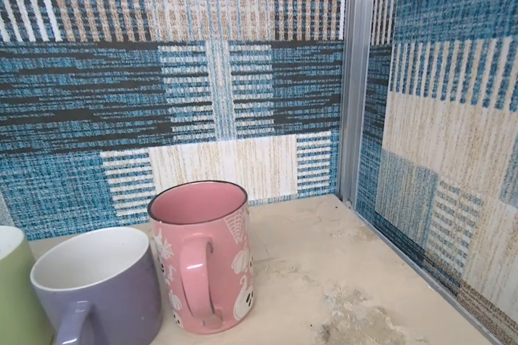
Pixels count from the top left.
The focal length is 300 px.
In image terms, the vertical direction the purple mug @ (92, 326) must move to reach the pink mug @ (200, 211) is up.
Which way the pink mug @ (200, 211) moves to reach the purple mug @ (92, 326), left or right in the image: left.
